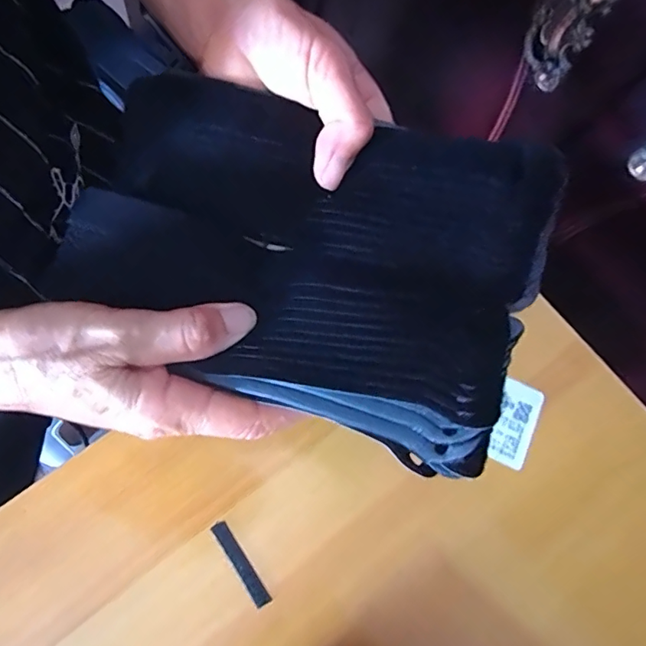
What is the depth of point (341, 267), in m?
0.202
